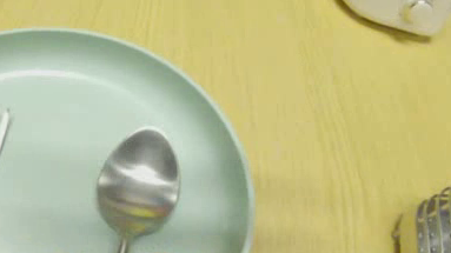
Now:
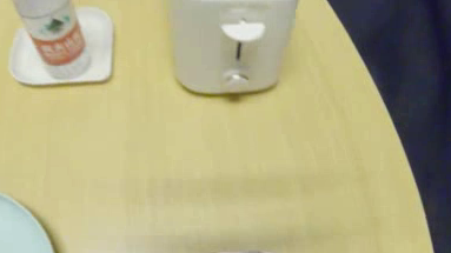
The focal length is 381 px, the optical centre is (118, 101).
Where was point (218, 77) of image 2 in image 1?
[402, 0]
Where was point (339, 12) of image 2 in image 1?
hidden
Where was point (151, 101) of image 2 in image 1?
[311, 14]
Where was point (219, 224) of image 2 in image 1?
[418, 158]
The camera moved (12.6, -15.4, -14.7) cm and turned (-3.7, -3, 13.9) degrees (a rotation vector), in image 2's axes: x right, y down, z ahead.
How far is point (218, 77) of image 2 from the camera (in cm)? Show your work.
In image 1: (402, 0)
Lens distortion: too large to triangulate
Depth ≈ 39.3 cm
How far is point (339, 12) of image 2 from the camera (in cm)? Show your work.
In image 1: hidden, so can't triangulate
Depth ≈ 80.2 cm
